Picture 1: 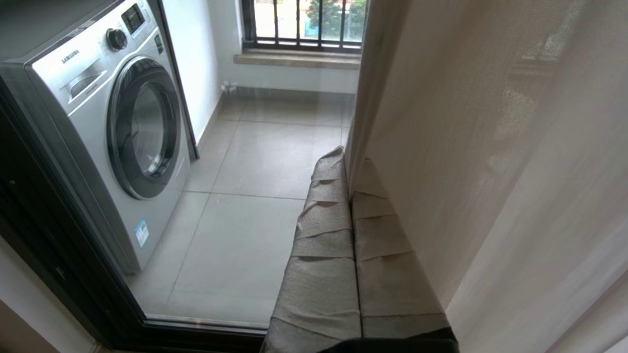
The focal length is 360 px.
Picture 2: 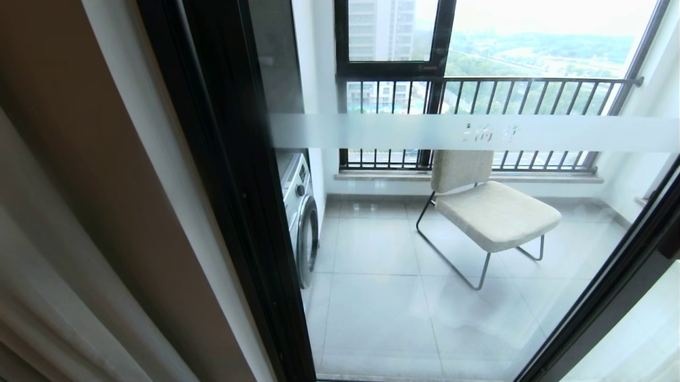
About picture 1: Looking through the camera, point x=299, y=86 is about 181 cm away.
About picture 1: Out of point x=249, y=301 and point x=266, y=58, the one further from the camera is point x=266, y=58.
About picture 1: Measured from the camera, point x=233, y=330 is 100 cm away.
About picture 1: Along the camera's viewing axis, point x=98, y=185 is 90 cm out.
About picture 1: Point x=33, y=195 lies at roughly 68 cm from the camera.
